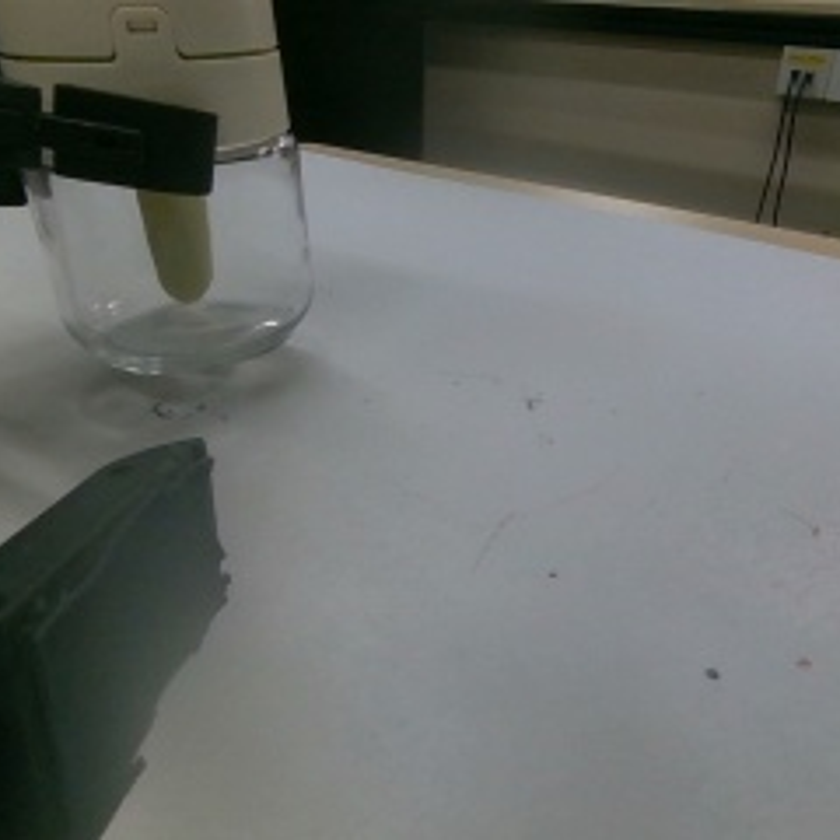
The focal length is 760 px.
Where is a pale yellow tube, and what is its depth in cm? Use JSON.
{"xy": [176, 225], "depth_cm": 22.9}
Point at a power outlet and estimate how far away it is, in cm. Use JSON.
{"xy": [806, 61], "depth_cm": 130.7}
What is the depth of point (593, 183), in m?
1.620
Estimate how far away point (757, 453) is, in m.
0.246
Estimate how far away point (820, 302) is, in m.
0.349
